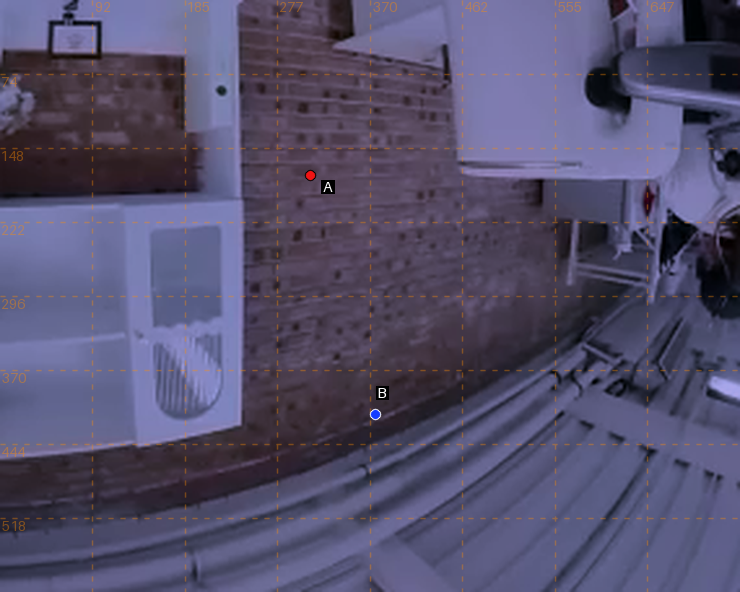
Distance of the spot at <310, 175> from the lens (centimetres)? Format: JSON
{"result_cm": 142.5}
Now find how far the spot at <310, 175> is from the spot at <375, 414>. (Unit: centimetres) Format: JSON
{"result_cm": 126.3}
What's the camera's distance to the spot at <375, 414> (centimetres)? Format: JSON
{"result_cm": 211.6}
